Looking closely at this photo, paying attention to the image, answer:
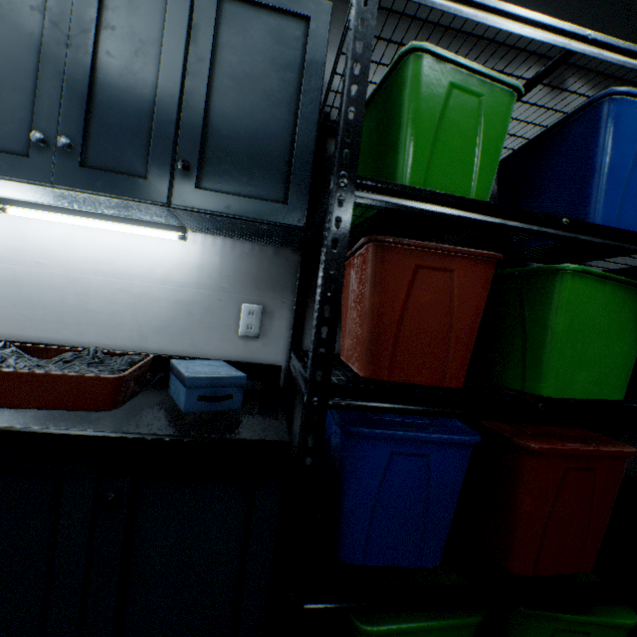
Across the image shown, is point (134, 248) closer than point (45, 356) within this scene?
No

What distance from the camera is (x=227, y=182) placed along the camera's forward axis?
949 mm

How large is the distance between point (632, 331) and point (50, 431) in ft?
5.11

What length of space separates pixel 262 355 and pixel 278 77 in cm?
94

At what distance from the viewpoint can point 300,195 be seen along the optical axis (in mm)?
976

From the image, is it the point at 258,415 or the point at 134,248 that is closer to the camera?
the point at 258,415

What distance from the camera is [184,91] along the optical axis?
91cm

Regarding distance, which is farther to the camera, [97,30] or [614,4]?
[614,4]

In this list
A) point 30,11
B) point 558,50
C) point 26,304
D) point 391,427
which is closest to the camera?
point 391,427

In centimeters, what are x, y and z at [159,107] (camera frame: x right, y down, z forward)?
(-45, -60, 90)

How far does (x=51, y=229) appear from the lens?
1.15 meters

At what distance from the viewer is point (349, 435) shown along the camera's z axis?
2.55 feet

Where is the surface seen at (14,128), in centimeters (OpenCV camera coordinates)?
(-82, -51, 86)

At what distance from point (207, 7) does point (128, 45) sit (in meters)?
0.25

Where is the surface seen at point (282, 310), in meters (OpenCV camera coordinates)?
(-0.15, -0.03, 1.29)

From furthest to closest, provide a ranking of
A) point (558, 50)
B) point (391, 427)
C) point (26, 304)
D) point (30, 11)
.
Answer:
1. point (558, 50)
2. point (26, 304)
3. point (30, 11)
4. point (391, 427)

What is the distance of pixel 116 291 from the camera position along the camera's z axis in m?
1.19

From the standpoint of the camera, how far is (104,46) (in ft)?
2.90

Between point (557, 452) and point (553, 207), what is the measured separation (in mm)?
724

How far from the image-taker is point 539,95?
1.46m

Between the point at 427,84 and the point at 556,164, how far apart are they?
52cm

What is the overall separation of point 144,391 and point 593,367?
134 centimetres

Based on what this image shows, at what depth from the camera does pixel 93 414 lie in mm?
733
